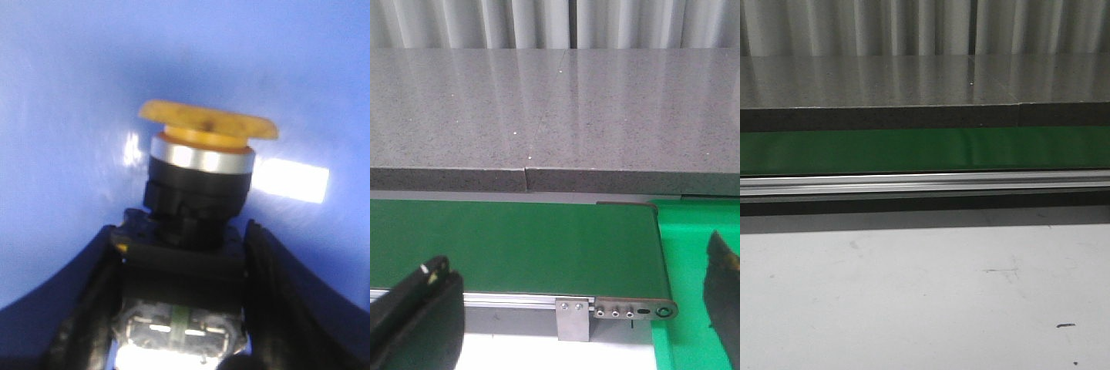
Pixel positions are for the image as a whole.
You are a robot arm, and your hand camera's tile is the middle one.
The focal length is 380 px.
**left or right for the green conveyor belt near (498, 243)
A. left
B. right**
A. left

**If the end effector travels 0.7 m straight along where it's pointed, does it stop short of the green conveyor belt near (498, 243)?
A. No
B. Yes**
A. No

